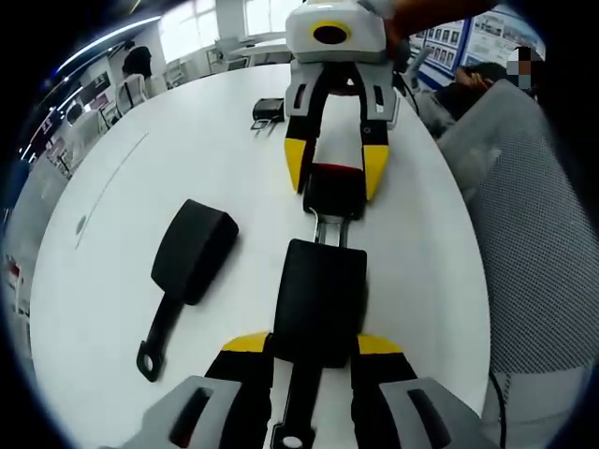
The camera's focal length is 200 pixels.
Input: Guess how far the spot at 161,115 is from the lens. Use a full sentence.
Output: Measured from the camera, the spot at 161,115 is 32.1 cm away.
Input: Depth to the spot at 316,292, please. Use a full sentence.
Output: The distance between the lens and the spot at 316,292 is 10.3 cm.
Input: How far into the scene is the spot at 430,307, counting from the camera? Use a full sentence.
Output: The distance between the lens and the spot at 430,307 is 12.5 cm.
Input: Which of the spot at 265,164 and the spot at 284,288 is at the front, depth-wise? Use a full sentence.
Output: Of the spot at 265,164 and the spot at 284,288, nearest the camera position is the spot at 284,288.
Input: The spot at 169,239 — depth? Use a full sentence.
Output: From the lens, the spot at 169,239 is about 12.3 cm away.
